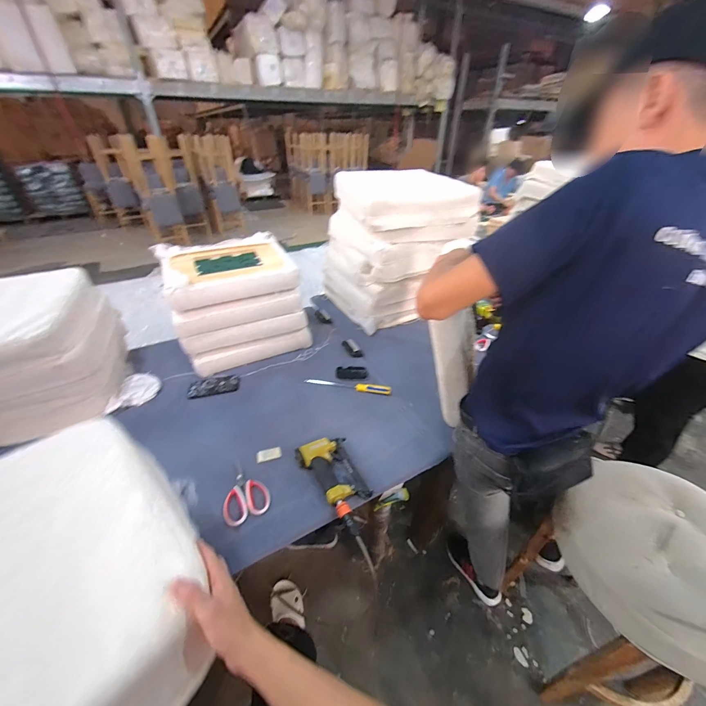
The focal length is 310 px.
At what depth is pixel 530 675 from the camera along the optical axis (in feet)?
3.490

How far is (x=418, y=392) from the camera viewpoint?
107.0 cm

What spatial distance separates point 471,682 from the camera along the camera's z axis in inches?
40.95

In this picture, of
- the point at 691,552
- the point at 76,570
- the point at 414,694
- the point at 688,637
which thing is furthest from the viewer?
the point at 414,694

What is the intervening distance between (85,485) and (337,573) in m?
1.139

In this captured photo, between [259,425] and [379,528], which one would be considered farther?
[379,528]

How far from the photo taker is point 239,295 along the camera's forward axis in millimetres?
1067

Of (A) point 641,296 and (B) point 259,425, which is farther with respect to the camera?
(B) point 259,425

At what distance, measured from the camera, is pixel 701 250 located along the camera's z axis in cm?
39.3

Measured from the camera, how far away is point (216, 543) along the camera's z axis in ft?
2.110

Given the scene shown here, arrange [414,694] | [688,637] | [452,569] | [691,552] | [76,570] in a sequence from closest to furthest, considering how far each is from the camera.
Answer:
1. [76,570]
2. [688,637]
3. [691,552]
4. [414,694]
5. [452,569]

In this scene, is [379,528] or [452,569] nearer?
[379,528]

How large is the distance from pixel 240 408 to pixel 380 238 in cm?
77.9

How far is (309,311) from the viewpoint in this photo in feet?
5.205

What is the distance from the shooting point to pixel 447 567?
1.307 meters

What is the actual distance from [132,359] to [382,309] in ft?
3.330

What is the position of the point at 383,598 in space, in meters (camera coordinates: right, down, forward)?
(0.123, 0.987, 1.231)

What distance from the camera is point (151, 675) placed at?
1.222 feet

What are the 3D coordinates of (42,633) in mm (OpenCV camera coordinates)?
(-386, 349, 381)

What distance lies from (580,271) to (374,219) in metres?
0.818

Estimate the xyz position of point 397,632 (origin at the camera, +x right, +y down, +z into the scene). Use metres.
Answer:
(0.168, 1.055, 1.156)

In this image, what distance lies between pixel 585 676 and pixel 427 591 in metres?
0.549

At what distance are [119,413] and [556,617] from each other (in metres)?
1.788
